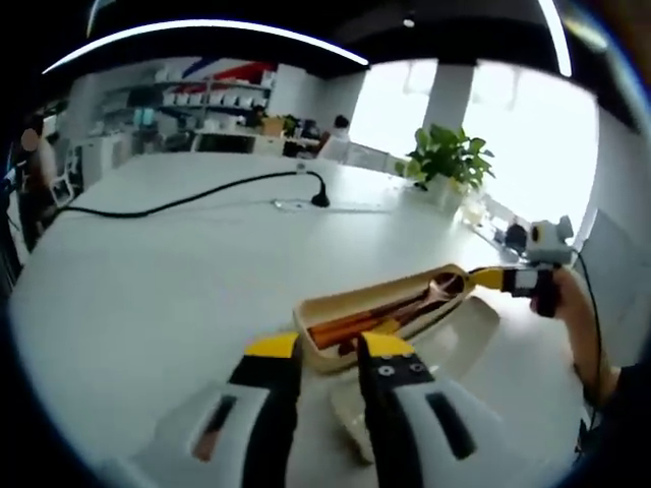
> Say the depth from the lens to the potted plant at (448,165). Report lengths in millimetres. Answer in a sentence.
Looking through the camera, the potted plant at (448,165) is about 734 millimetres away.
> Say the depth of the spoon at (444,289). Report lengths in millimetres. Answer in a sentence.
Looking through the camera, the spoon at (444,289) is about 206 millimetres away.
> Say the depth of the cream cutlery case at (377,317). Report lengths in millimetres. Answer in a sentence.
Looking through the camera, the cream cutlery case at (377,317) is about 162 millimetres away.
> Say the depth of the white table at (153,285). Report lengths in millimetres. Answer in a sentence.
Looking through the camera, the white table at (153,285) is about 131 millimetres away.
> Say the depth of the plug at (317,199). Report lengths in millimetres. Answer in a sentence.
Looking through the camera, the plug at (317,199) is about 387 millimetres away.
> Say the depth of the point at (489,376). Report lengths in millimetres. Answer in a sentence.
Looking through the camera, the point at (489,376) is about 124 millimetres away.
